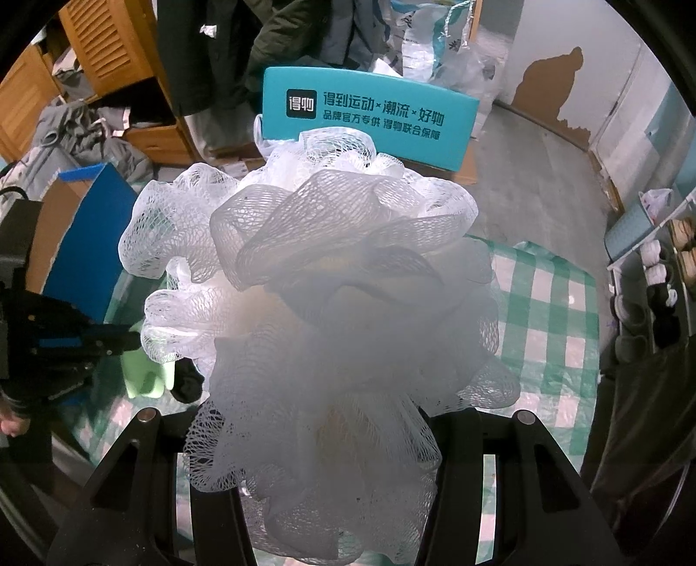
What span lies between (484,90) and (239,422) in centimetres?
52.0

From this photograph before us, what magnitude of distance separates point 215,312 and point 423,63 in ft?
1.457

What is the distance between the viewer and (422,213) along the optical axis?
0.246 ft

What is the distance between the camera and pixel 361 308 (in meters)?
0.070

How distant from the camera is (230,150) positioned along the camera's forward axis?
703mm

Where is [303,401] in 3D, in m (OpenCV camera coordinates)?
(-0.008, 0.030, 0.063)

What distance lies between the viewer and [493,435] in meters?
0.062

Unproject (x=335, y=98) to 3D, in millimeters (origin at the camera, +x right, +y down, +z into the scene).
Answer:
(-2, -277, 339)

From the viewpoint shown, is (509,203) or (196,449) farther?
(509,203)

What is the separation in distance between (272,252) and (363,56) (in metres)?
0.407

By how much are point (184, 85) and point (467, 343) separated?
63.6 cm

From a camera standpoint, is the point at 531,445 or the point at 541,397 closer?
the point at 531,445

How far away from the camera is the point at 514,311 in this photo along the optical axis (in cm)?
24.2

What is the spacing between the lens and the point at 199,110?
1.436 ft

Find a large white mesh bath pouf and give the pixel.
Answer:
(318, 314)

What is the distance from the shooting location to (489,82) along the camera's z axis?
11.93 inches

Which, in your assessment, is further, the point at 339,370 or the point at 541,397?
the point at 541,397

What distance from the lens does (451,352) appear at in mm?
71
